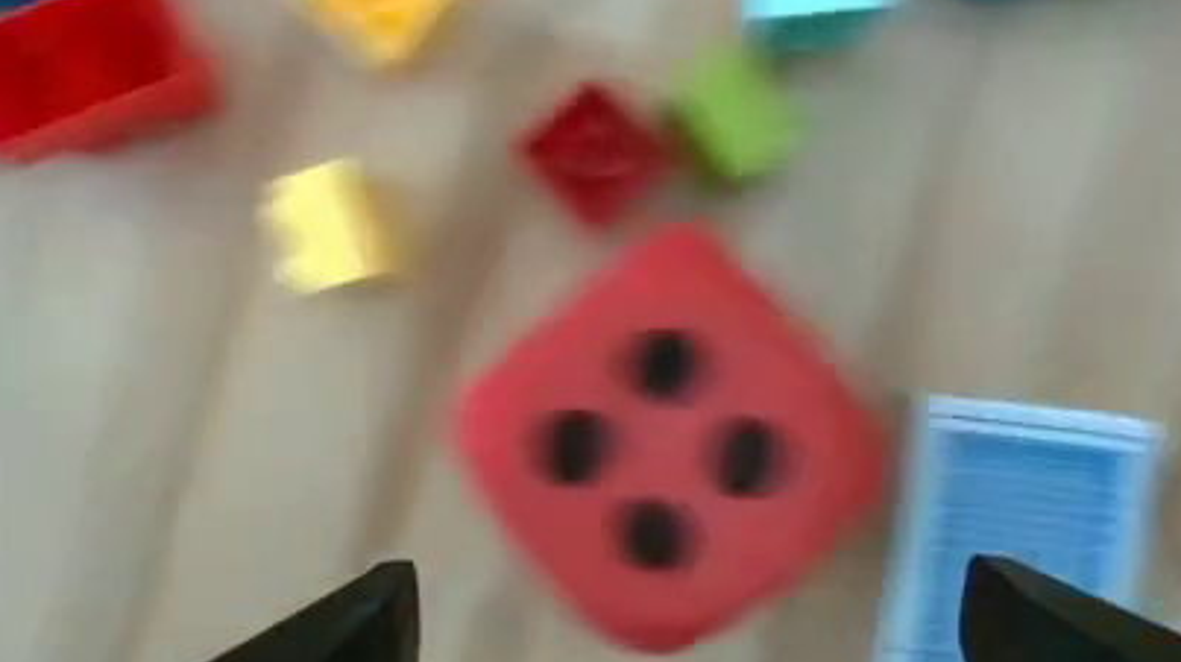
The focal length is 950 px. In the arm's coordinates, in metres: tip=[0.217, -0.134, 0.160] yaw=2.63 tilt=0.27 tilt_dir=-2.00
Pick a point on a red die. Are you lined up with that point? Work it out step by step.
Red die: at (666, 443)
Where the gripper would land: (668, 484)
Error right in the image ≈ 0.000 m
Error up in the image ≈ 0.008 m
Image right, in the arm's axes = (cos(yaw), sin(yaw)) = (cos(2.63), sin(2.63)) = (-0.872, 0.490)
Image up, in the arm's axes = (-sin(yaw), cos(yaw)) = (-0.490, -0.872)
Move = error right · image right + error up · image up = 0.000 · (-0.872, 0.490) + 0.008 · (-0.490, -0.872) = (-0.004, -0.007) m
New position = tip + move = (0.217, -0.134) + (-0.004, -0.007) = (0.213, -0.141) m
Length of the move = √((-0.004)² + (-0.007)²) = 0.008 m
Lined up (within 0.02 m)? 0.008 < 0.02, so yes
